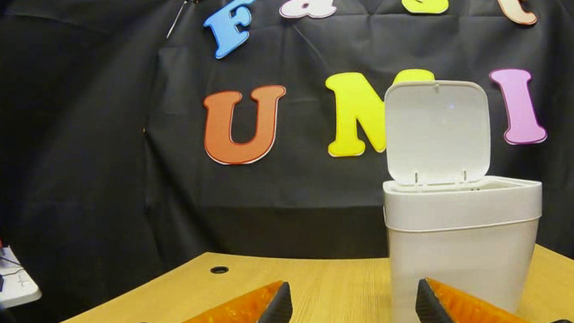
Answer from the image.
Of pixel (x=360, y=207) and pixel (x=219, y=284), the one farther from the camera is pixel (x=360, y=207).
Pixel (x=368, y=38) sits 0.775 metres from the camera.
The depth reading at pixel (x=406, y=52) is 0.738 metres.
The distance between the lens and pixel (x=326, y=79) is 0.786 metres.
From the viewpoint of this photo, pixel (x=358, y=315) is 0.375 metres away.
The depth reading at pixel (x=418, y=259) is 0.214 metres.
